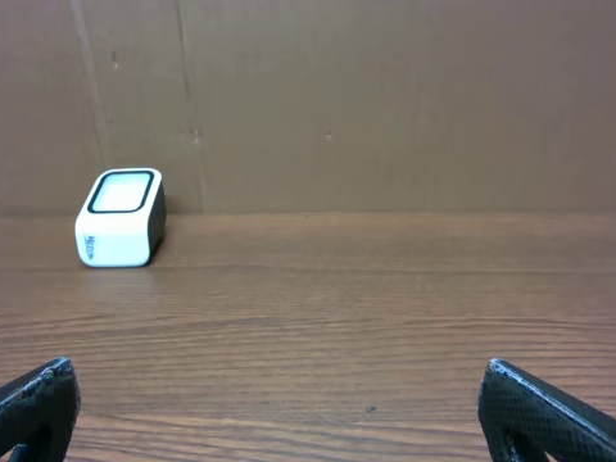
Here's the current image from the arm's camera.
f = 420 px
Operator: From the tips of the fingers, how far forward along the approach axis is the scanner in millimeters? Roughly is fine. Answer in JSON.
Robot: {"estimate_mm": 385}
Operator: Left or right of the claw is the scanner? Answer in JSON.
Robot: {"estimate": "left"}
